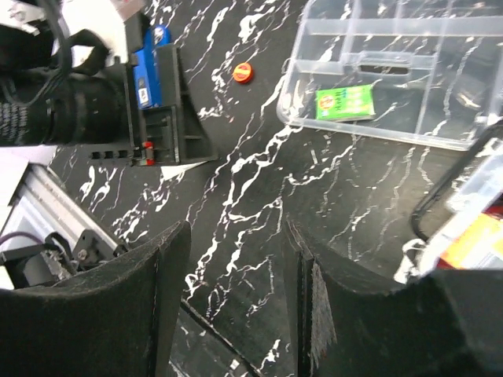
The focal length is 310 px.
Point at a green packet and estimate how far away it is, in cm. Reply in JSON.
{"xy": [345, 102], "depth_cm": 31.9}
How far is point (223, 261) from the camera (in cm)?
37.9
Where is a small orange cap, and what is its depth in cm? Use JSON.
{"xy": [243, 73], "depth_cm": 39.6}
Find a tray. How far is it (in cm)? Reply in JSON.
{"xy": [393, 69], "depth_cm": 32.6}
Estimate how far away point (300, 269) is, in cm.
9.8
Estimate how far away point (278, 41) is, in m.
0.39
